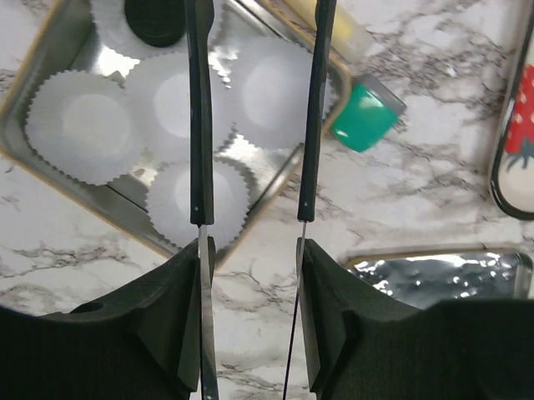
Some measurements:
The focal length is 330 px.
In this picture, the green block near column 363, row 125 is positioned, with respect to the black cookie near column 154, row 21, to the right.
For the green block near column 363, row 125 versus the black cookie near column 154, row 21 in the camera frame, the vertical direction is down.
